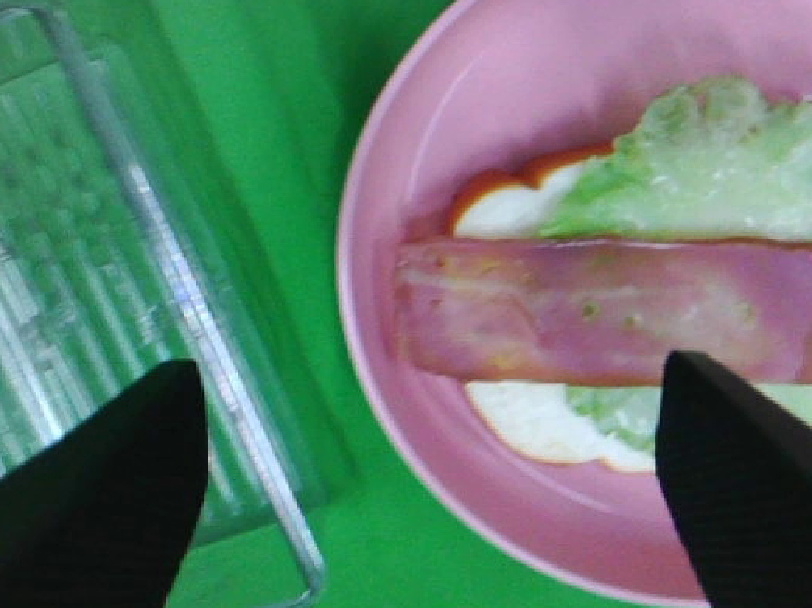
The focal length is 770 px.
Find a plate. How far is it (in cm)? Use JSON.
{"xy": [803, 0], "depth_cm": 22.0}
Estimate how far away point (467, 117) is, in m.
0.24
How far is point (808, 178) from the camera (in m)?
0.21
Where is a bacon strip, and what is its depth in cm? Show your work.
Position in the image: (559, 311)
Edge pixels: (614, 238), (614, 384)
Span in pixels = 384 - 238 = 146 px
Physical span ≈ 4.3 cm
Depth = focal length * physical span / span in pixels = 770 * 4.3 / 146 = 22.7 cm
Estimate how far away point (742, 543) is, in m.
0.09
